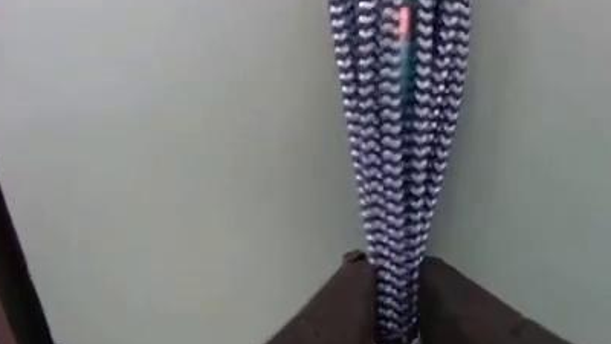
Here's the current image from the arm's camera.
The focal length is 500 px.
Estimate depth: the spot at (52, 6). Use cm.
14.6 centimetres.
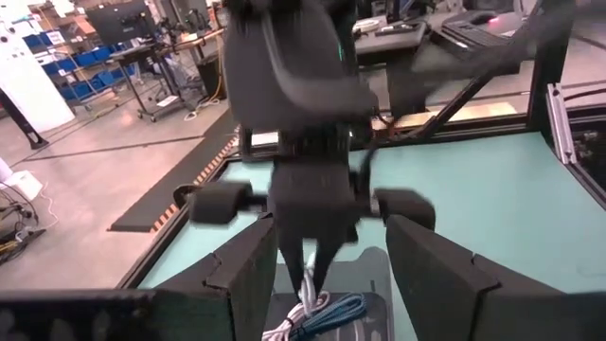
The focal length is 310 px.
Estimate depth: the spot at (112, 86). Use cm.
569.6 centimetres.
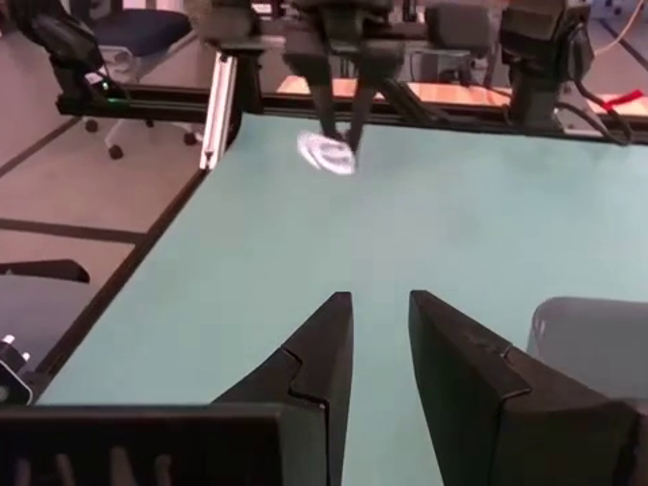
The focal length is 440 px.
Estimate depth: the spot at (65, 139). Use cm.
238.1 centimetres.
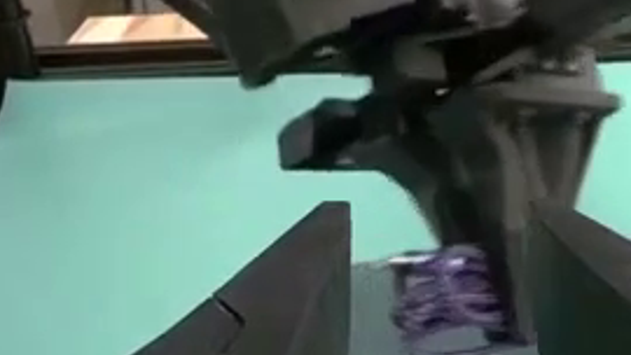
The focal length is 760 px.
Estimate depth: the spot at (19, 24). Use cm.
65.3 centimetres.
